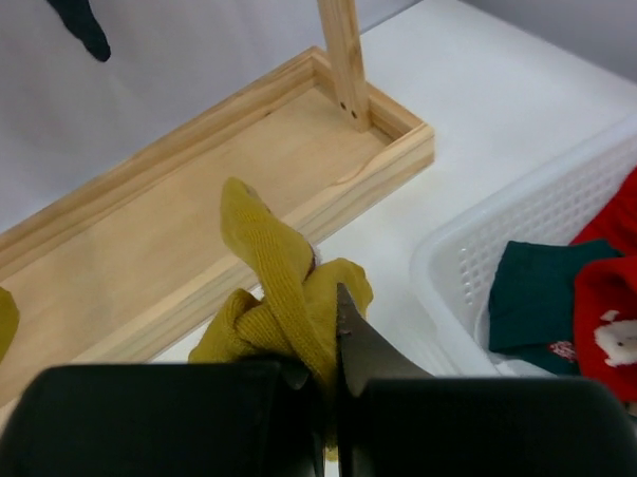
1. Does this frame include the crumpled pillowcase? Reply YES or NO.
NO
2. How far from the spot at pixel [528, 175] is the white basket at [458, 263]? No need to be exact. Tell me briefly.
About 9 cm, straight-line.
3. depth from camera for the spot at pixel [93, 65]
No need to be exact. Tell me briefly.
Roughly 51 cm.
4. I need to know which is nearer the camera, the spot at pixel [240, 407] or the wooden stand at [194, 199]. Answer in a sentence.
Pretty sure it's the spot at pixel [240, 407].
